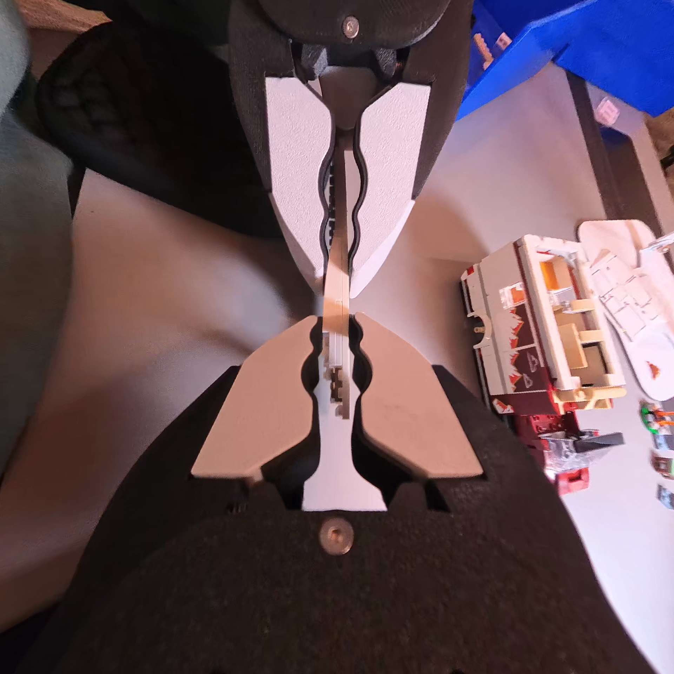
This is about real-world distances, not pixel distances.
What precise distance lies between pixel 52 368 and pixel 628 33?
757 mm

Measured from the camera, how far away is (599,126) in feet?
1.45

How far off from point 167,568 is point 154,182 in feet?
0.70

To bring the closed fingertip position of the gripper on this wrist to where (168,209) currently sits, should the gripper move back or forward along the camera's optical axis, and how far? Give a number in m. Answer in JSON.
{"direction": "forward", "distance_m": 0.049}

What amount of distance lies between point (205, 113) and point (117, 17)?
91 mm

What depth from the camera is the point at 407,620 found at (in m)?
0.04

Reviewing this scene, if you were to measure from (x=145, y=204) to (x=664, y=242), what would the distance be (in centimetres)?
56.1

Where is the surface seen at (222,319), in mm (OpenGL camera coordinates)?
(-76, 12, -188)

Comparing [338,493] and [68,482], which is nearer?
[68,482]

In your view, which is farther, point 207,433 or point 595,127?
point 595,127

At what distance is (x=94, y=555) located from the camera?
5.0 cm

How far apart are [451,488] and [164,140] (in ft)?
0.80

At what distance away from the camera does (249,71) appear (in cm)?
11.1

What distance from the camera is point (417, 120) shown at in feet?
0.38

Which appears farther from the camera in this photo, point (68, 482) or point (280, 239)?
point (280, 239)

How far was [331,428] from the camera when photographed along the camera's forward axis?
19.3 cm

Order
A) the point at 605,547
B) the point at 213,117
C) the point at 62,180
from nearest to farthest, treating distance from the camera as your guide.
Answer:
the point at 62,180
the point at 213,117
the point at 605,547

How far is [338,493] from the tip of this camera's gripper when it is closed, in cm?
11.7

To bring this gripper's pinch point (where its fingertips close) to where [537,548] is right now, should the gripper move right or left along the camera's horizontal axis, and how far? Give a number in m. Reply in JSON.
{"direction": "right", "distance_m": 0.037}

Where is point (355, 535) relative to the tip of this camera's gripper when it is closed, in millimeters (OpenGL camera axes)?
(4, -43, 94)

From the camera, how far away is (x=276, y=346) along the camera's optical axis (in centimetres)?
10.5

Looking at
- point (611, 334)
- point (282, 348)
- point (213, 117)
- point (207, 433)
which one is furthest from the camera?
point (611, 334)

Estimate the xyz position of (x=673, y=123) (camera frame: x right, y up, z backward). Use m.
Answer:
(3.034, 1.926, -2.550)

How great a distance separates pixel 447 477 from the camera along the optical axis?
0.06 m

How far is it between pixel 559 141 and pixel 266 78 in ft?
1.53

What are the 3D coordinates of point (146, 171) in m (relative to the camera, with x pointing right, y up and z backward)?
(-0.121, 0.105, -0.180)

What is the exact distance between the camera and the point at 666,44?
1.337 feet
